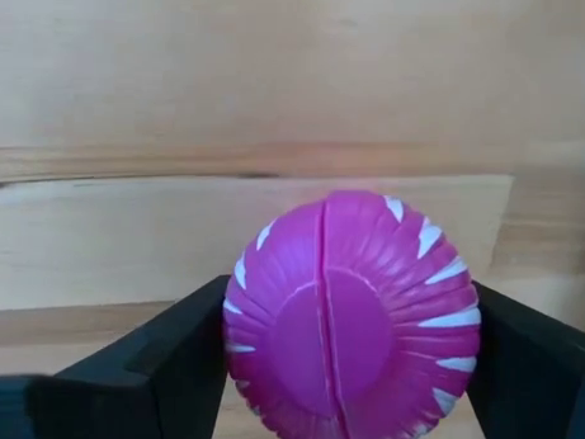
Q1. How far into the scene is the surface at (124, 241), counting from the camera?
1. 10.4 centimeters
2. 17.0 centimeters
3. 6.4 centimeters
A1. 1. 10.4 centimeters

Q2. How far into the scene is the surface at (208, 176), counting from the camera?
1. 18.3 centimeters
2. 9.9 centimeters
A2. 2. 9.9 centimeters

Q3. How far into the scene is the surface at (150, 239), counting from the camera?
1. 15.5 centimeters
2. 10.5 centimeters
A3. 2. 10.5 centimeters

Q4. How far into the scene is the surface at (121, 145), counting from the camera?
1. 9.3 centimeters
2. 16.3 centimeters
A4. 1. 9.3 centimeters

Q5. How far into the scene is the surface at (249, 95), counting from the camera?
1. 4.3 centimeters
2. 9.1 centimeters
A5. 2. 9.1 centimeters

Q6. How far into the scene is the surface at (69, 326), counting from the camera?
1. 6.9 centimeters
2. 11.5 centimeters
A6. 2. 11.5 centimeters

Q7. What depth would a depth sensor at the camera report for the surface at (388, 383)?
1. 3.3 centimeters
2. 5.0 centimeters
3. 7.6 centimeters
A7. 3. 7.6 centimeters

